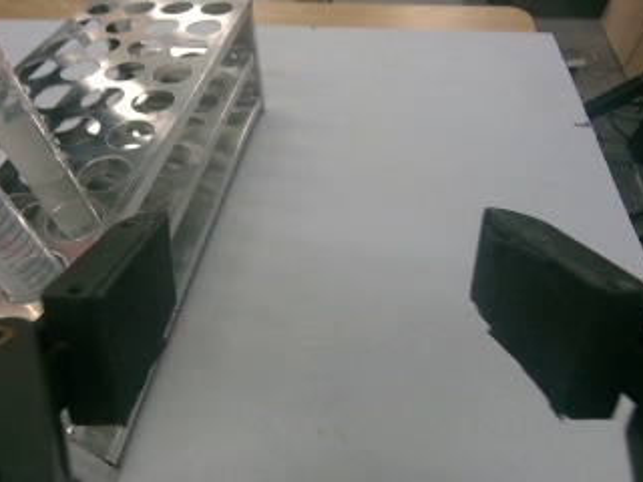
d(the surface at 481,362, the surface at 605,229) (centimeters) ... 10.6
real distance the surface at 189,342 to the surface at 426,408 (centimeters) ... 10.4
the surface at 189,342 camera depth (centimeters) ... 19.3
